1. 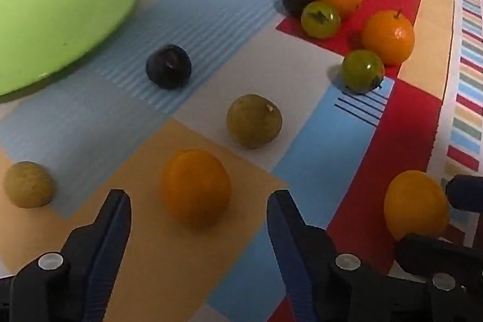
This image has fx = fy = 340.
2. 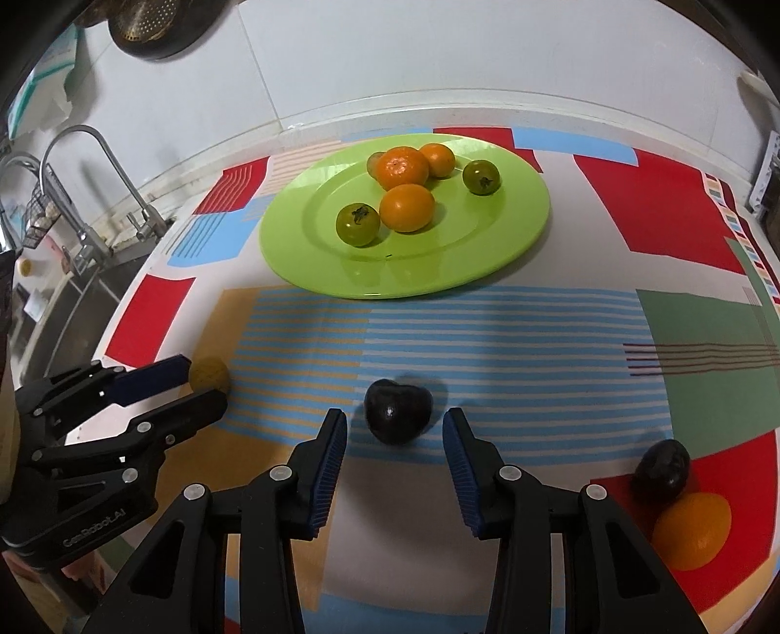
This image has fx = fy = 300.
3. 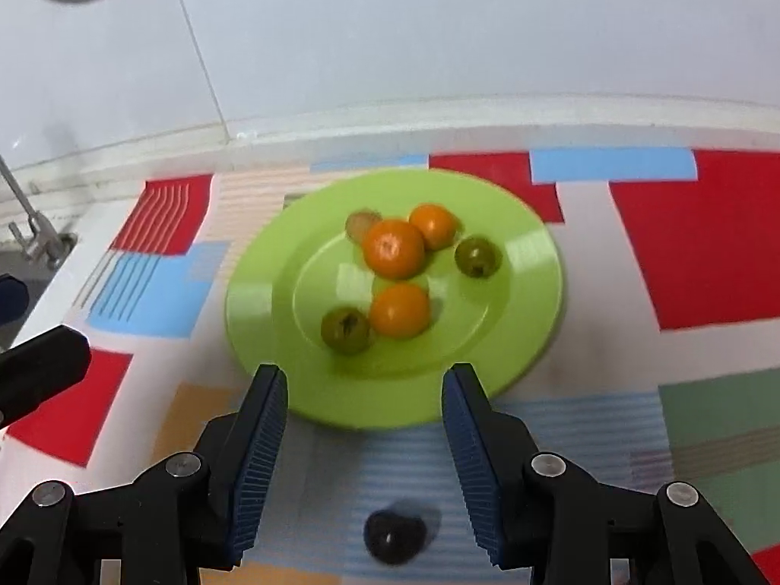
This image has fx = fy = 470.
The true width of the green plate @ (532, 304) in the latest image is 21cm.
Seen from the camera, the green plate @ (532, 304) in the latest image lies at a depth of 26cm.
